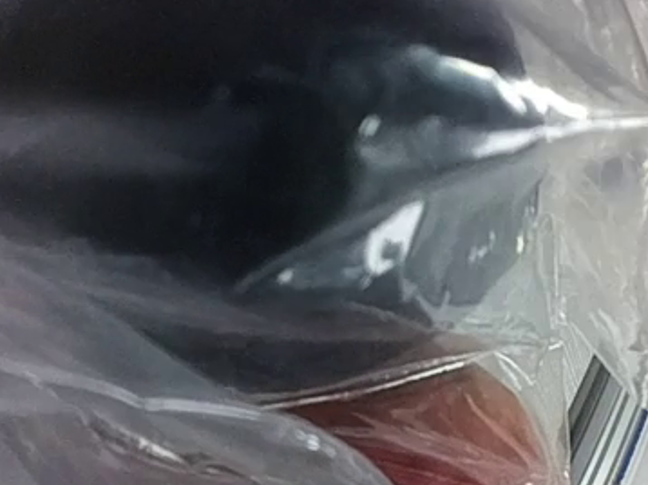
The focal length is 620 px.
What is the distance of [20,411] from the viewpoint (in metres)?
0.10

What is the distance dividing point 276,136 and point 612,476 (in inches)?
12.75

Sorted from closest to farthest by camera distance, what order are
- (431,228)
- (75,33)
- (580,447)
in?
(75,33)
(431,228)
(580,447)

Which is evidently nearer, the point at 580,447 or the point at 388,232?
the point at 388,232

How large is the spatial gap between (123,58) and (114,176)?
0.02 metres

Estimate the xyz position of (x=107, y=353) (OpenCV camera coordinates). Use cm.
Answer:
(-4.1, 2.1, 11.2)

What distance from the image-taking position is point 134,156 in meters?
0.11

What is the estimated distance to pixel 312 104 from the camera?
135 millimetres

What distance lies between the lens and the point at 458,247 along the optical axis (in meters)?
0.16

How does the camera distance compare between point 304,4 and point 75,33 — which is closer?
point 75,33

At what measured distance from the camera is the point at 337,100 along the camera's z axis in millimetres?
139

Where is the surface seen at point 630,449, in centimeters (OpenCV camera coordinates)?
(19.6, 13.5, 34.8)

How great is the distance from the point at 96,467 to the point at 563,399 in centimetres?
24.0

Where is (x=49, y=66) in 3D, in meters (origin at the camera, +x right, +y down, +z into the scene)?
(-0.050, -0.031, 0.101)

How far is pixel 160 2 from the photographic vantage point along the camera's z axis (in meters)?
0.11

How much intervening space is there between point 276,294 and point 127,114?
0.161 feet

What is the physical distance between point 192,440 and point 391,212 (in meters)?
0.07

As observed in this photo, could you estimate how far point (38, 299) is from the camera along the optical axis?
104 millimetres

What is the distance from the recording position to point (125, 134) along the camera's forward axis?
4.37 inches

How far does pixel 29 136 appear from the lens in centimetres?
10.0

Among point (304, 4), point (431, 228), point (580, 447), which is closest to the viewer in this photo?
point (304, 4)

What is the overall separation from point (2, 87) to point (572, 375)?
284mm

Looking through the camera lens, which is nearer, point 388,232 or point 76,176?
point 76,176
